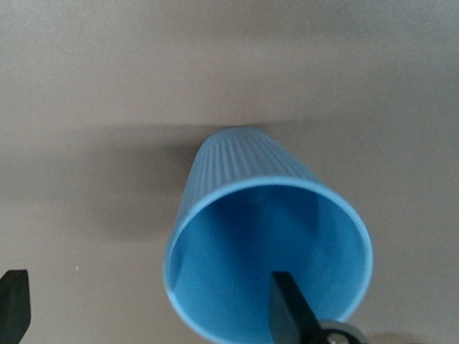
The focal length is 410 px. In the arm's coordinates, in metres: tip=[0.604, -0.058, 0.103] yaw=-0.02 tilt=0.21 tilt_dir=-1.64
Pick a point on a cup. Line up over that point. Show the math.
Cup: at (258, 216)
Spot straight below the gripper: (160, 188)
Error right in the picture ≈ 0.062 m
Error up in the picture ≈ -0.013 m
Picture right, in the arm's axes = (cos(yaw), sin(yaw)) = (cos(-0.02), sin(-0.02)) = (1.000, -0.020)
Picture up, in the arm's axes = (-sin(yaw), cos(yaw)) = (0.020, 1.000)
Move = error right · picture right + error up · picture up = 0.062 · (1.000, -0.020) + (-0.013) · (0.020, 1.000) = (0.062, -0.014) m
New position = tip + move = (0.604, -0.058) + (0.062, -0.014) = (0.666, -0.072) m
Distance to move = √(0.062² + (-0.014)²) = 0.064 m
Lined up already (within 0.02 m)? 0.064 ≥ 0.02, so no
